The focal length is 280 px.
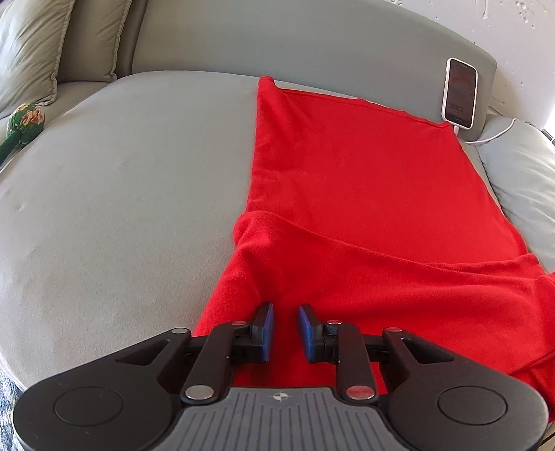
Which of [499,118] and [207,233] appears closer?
[207,233]

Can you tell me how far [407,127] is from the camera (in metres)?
0.431

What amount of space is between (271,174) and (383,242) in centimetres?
12.8

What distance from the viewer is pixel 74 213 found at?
0.196m

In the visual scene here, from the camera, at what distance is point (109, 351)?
12.6 centimetres

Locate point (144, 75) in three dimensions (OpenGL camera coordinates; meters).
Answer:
(-0.285, 0.328, -0.473)

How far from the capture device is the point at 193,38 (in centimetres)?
49.7

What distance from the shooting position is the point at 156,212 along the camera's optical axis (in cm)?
21.5

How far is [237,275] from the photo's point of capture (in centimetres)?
14.9

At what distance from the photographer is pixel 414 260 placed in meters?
0.227

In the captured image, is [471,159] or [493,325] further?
[471,159]

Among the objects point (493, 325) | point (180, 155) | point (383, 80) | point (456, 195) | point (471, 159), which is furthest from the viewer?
point (383, 80)

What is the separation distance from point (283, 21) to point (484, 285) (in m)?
0.585

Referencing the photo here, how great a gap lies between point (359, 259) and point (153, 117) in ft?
1.084

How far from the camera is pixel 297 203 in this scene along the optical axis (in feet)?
0.822

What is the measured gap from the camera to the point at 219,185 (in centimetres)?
25.5

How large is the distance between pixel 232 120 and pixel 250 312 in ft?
0.944

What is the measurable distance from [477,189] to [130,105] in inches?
22.15

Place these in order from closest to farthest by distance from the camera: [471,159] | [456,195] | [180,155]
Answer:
[180,155] → [456,195] → [471,159]

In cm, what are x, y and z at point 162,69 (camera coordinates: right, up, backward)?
(-27.0, 37.3, -53.1)

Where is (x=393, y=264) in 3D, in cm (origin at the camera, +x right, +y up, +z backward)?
(8.5, -2.7, -18.6)

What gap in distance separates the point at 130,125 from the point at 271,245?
0.292 m

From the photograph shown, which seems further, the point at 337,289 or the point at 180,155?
the point at 180,155
